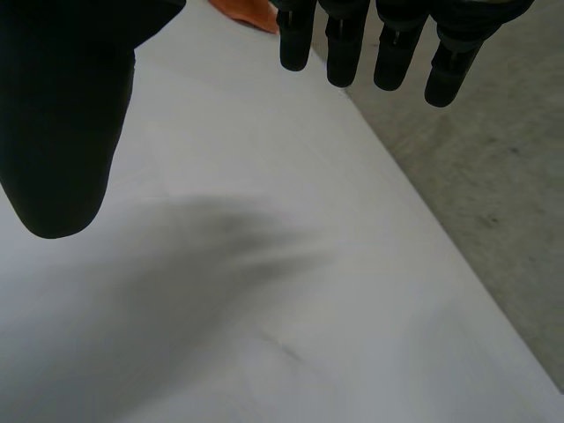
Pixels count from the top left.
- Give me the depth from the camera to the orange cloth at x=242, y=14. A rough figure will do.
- About 54 centimeters
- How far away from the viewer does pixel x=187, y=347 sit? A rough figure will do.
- About 19 centimeters
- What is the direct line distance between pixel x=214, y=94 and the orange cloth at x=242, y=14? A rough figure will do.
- About 25 centimeters
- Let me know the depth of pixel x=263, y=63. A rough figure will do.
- About 51 centimeters
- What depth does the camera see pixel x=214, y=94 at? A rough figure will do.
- About 36 centimeters
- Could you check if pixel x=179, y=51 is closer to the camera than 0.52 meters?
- Yes
